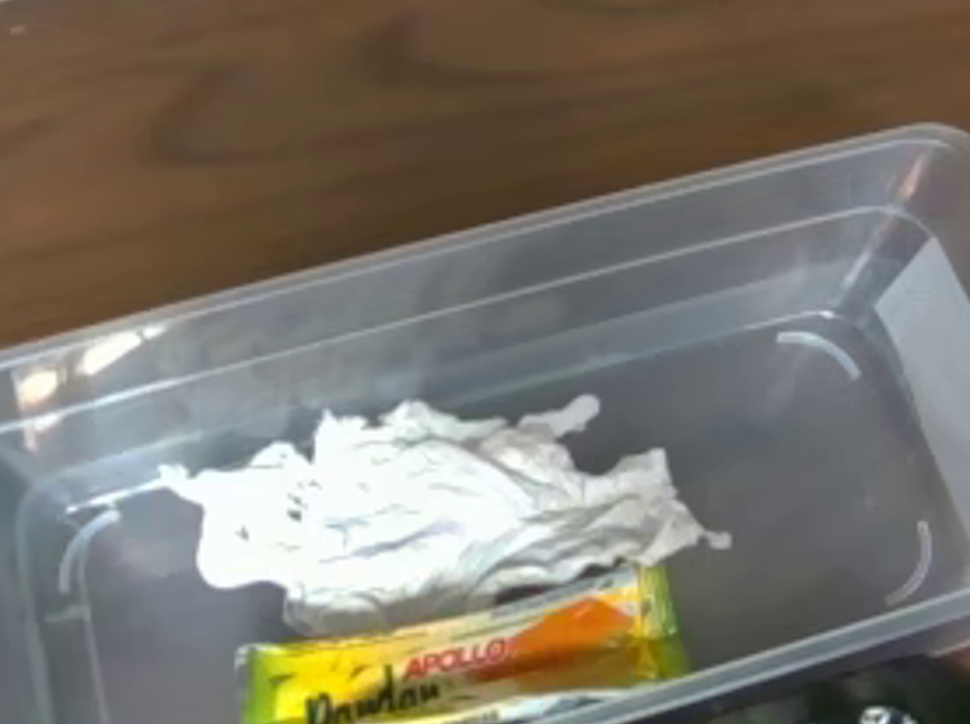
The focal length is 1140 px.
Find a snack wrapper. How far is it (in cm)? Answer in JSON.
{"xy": [499, 662], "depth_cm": 34.4}
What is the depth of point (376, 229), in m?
0.430
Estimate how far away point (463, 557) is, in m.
0.358
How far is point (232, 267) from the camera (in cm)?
42.5
